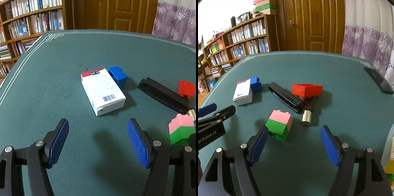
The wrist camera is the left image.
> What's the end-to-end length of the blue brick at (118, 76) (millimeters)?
38 mm
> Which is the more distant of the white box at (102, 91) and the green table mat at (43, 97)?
the green table mat
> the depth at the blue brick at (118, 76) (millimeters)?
185 mm
